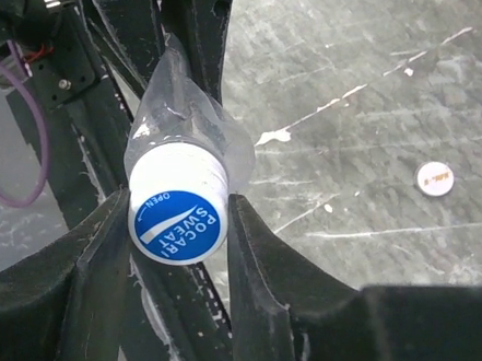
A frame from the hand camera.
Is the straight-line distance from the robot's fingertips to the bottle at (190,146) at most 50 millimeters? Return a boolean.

true

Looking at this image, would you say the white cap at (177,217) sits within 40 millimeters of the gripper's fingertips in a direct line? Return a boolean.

true

